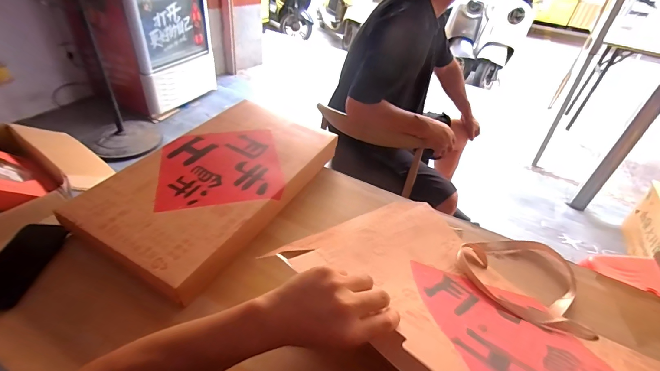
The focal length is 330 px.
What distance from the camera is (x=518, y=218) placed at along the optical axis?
178.5cm

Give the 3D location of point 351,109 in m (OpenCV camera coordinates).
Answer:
(0.065, -0.234, 1.030)

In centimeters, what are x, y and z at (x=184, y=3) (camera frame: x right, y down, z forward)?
(-97.6, -122.0, 223.6)

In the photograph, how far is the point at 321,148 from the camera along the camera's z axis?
29.53 inches

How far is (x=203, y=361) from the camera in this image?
347mm

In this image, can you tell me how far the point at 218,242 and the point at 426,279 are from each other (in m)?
0.32

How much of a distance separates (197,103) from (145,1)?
77.2 cm

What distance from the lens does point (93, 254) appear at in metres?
0.55

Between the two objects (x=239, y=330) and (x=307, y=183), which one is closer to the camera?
(x=239, y=330)

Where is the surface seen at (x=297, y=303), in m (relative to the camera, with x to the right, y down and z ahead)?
(-0.033, 0.120, 0.339)

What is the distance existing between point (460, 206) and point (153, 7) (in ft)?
6.98

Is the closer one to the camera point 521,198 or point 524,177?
point 521,198

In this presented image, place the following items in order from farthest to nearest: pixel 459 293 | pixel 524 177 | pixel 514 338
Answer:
pixel 524 177 > pixel 459 293 > pixel 514 338

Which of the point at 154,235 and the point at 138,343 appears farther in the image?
the point at 154,235

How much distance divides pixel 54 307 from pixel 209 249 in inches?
10.00

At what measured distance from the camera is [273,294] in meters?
0.36

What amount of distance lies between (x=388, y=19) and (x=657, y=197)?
1.69m

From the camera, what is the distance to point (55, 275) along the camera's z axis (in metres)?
0.53

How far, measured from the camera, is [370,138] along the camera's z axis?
105.0cm

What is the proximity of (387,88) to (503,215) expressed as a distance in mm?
1186

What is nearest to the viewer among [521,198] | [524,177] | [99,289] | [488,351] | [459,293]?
[488,351]

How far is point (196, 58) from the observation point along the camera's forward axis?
2.50 metres

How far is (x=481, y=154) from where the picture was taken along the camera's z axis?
7.796ft
